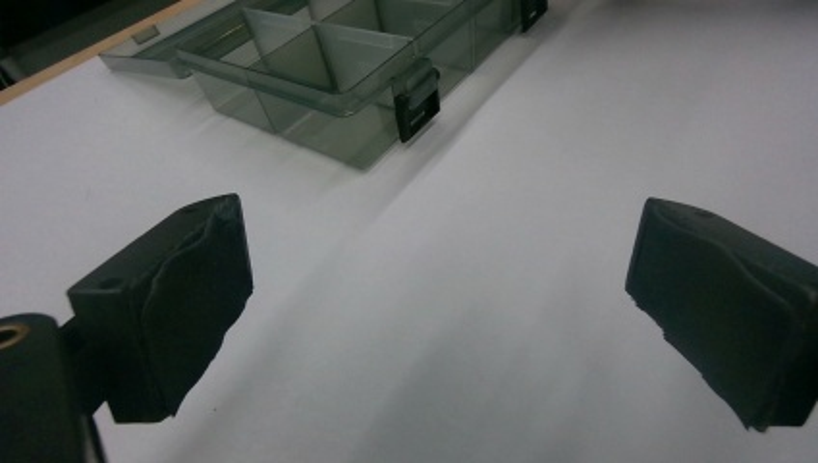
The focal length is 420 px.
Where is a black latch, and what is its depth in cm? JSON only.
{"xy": [415, 91], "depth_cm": 18.3}
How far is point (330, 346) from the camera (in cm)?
14.0
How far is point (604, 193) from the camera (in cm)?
16.5
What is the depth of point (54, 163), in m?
0.244
